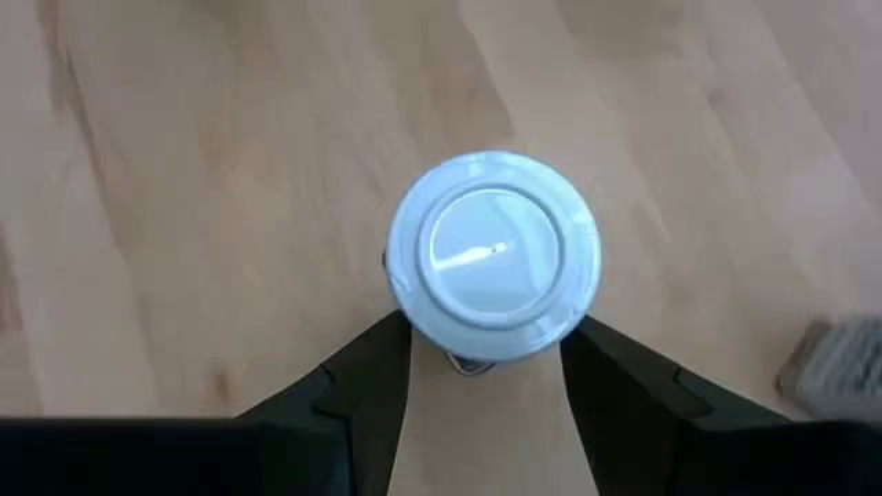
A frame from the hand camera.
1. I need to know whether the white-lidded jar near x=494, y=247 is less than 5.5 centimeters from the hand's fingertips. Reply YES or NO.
YES
